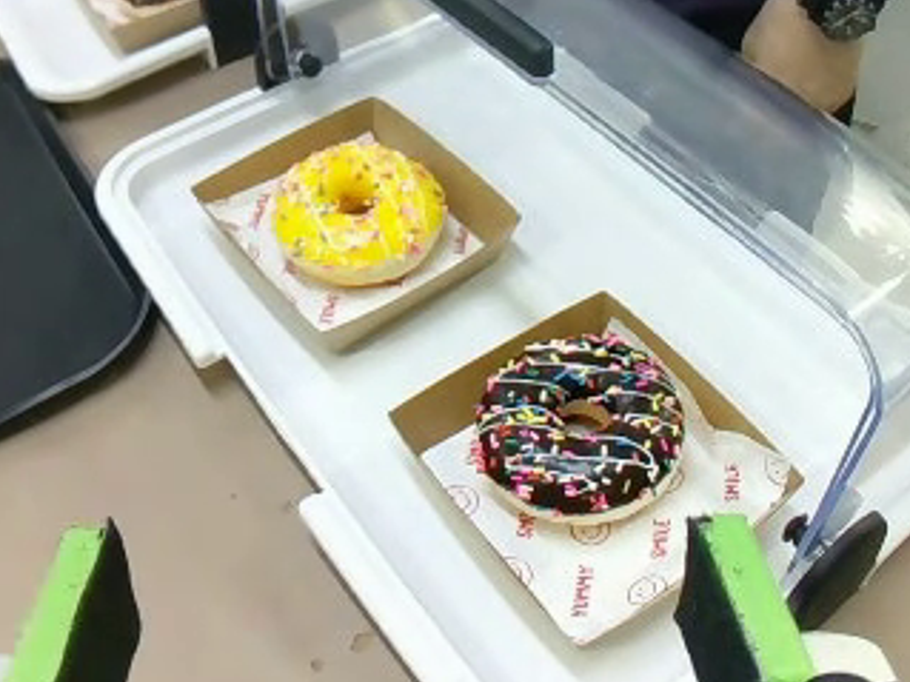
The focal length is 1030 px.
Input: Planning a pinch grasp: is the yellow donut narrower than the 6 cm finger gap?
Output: no
